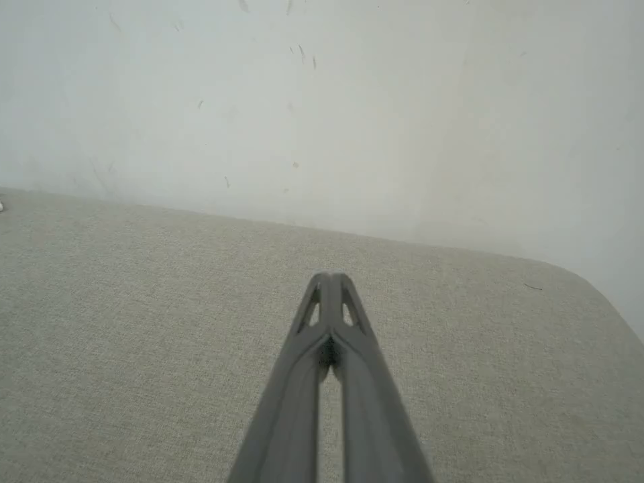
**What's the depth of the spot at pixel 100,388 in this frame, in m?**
0.230 m

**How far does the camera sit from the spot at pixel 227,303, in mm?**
307 mm

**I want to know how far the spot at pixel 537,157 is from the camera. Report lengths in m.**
0.463 m

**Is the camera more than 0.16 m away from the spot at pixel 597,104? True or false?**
true

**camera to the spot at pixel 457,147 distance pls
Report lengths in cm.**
47.6 cm

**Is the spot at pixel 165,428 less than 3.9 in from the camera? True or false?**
false

